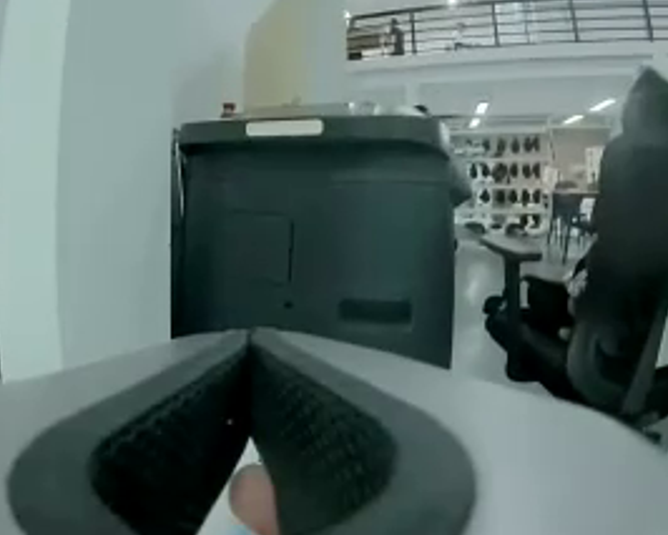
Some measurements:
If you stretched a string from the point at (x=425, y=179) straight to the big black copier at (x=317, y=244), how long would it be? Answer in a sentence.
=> As the crow flies, the point at (x=425, y=179) to the big black copier at (x=317, y=244) is 207 millimeters.
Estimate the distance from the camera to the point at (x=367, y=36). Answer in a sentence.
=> The scene depth at the point at (x=367, y=36) is 5247 millimeters.
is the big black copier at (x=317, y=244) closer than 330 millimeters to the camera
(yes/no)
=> No.
